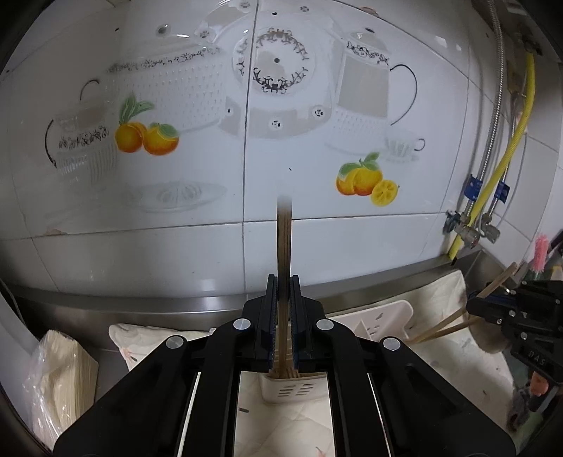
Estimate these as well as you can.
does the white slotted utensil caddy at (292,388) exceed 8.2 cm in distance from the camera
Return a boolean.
True

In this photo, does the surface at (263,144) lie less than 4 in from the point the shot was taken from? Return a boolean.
False

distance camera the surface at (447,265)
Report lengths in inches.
15.0 in.

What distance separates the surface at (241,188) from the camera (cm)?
20.6 cm.

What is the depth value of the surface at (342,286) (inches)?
12.2 in.

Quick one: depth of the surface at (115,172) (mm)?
158 mm.

